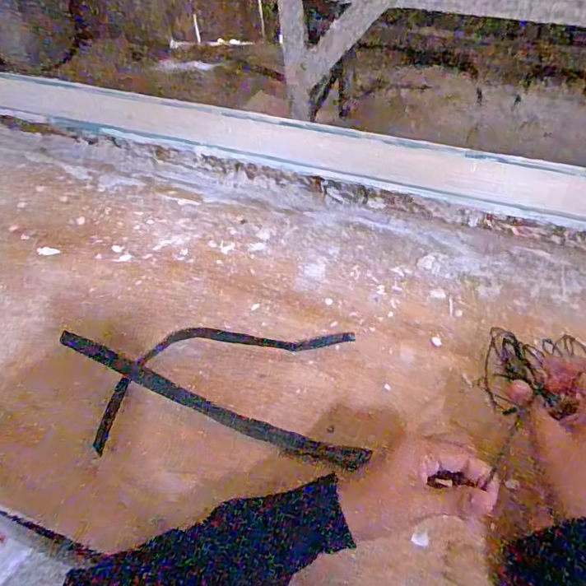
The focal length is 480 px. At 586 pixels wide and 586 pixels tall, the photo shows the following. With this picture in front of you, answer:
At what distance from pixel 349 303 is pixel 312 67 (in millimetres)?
1246

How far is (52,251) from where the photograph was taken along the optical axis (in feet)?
2.115

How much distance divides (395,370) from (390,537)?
0.530 feet

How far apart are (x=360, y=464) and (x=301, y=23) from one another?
4.613 ft

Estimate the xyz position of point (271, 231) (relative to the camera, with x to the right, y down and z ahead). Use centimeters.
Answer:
(-2.9, -8.2, 65.1)

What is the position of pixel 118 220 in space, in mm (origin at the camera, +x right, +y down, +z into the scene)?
(-246, -101, 683)

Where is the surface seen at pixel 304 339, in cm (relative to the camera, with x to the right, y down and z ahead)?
(1.3, 5.1, 53.5)

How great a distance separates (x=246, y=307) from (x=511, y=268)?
0.319 meters

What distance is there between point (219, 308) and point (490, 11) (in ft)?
3.873

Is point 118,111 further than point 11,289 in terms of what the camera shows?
Yes

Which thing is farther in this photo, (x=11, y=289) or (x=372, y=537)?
(x=11, y=289)

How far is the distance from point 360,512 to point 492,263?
33.4 centimetres

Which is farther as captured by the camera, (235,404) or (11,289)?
(11,289)

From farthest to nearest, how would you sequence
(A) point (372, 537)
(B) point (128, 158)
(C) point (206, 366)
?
(B) point (128, 158), (C) point (206, 366), (A) point (372, 537)

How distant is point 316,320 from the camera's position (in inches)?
21.64

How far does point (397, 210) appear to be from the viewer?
2.111 feet

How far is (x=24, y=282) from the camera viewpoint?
24.25 inches

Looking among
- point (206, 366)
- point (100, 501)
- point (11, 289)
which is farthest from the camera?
point (11, 289)

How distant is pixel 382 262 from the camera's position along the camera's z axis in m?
0.601

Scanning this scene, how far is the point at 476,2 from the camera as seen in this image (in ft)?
4.134

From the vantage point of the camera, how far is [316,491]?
1.391 ft

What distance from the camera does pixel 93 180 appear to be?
73.6 cm

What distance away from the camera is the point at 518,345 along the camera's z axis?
19.85 inches
